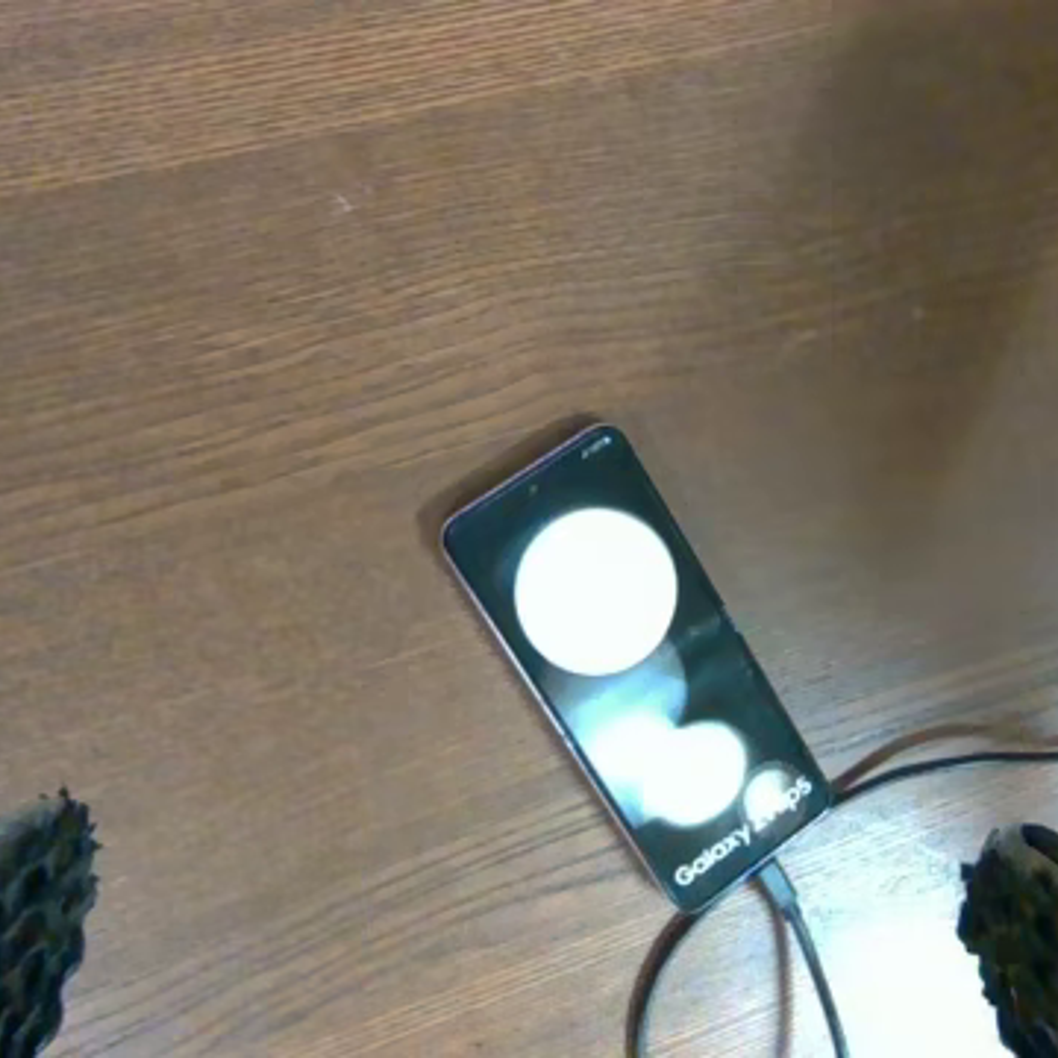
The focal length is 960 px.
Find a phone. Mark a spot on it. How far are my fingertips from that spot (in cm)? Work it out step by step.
Where the fingertips would meet: at (541, 868), depth ≈ 9.5 cm
Phone: at (565, 545), depth ≈ 31.5 cm
Ahead = object depth - fingertip depth = 31.5 - 9.5 = 22.0 cm
Right of the fingertips ≈ 0.6 cm
Down from the fingertips ≈ -2.9 cm
Total distance = √(ahead² + right² + down²) = √(22.0² + 0.6² + (-2.9)²) = 22.2 cm
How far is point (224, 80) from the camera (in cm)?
28.7
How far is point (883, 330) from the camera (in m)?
0.35
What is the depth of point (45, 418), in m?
0.28
